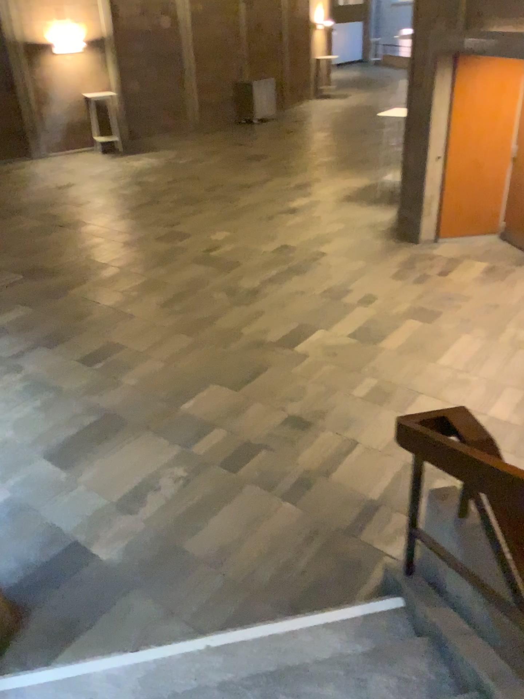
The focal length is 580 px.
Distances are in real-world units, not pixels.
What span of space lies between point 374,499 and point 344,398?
40.2 inches

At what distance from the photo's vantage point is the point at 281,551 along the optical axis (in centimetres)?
307

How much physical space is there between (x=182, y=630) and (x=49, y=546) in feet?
3.15

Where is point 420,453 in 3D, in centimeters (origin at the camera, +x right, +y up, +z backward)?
(59, -41, -214)

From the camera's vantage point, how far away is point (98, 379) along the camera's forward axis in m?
4.64

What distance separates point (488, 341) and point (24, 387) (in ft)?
12.4

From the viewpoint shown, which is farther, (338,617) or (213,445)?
(213,445)

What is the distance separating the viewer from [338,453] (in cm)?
374

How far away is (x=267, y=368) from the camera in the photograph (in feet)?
15.2

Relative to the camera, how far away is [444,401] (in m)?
4.16

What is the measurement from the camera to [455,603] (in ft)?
7.86

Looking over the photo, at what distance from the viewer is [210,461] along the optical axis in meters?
3.73

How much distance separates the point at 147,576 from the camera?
9.73ft

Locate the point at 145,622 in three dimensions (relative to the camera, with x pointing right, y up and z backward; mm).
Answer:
(-546, -1318, -2719)

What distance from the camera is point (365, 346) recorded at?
4.85m

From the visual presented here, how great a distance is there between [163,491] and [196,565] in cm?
61

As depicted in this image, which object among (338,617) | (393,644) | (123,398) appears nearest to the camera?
(393,644)

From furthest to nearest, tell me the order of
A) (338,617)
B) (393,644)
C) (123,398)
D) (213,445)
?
(123,398) → (213,445) → (338,617) → (393,644)

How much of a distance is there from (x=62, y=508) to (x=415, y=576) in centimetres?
203

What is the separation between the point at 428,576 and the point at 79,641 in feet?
5.29

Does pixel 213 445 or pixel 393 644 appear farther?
pixel 213 445

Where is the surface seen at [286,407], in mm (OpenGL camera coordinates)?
(187, -472, -4203)
